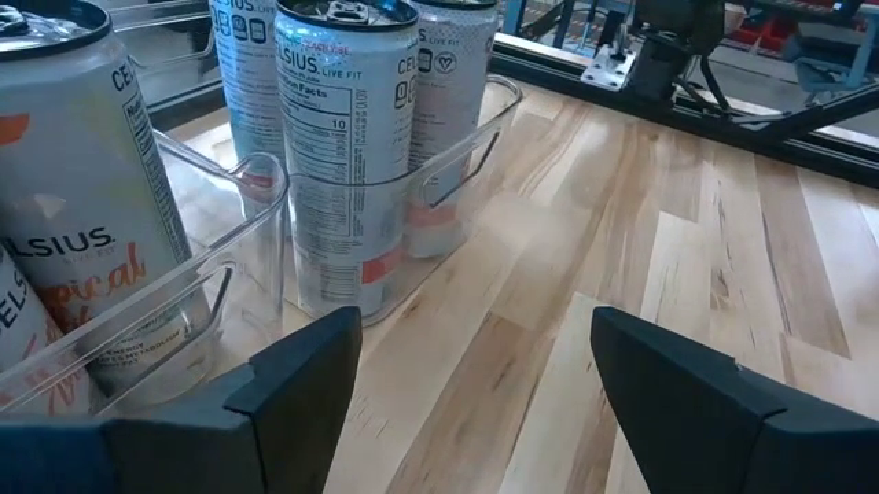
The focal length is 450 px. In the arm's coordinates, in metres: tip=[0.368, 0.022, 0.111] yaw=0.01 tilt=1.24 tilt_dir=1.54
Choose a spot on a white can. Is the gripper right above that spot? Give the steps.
White can: at (92, 232)
Where the gripper would land: below the image
Gap right in the image ≈ -0.124 m
Gap up in the image ≈ 0.042 m
Image right, in the arm's axes = (cos(yaw), sin(yaw)) = (cos(0.01), sin(0.01)) = (1.000, 0.010)
Image up, in the arm's axes = (-sin(yaw), cos(yaw)) = (-0.010, 1.000)
Move = gap right * image right + gap up * image up = -0.124 * (1.000, 0.010) + 0.042 * (-0.010, 1.000) = (-0.124, 0.041) m
Goal = tip + move = (0.368, 0.022) + (-0.124, 0.041) = (0.244, 0.063) m
Length of the move = sqrt((-0.124)^2 + 0.041^2) = 0.131 m
Lined up (within 0.02 m)? 0.131 >= 0.02, so no
